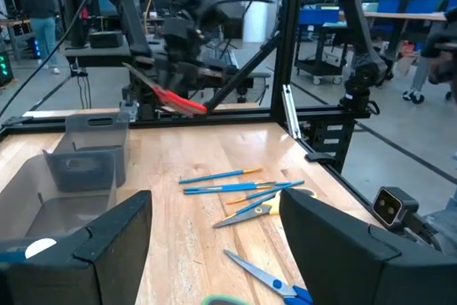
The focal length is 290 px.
Which one is closer to the fingertips here, the red scissors at 182,105 or the blue scissors at 290,291? Use a full sentence.
If you compare the red scissors at 182,105 and the blue scissors at 290,291, the one nearest the gripper jaws is the blue scissors.
